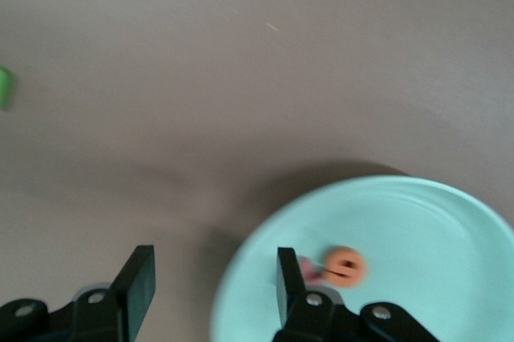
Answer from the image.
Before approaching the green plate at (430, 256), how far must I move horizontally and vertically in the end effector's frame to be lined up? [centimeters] right: 13.3, then down: 2.8
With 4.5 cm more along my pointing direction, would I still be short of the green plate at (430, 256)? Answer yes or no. yes
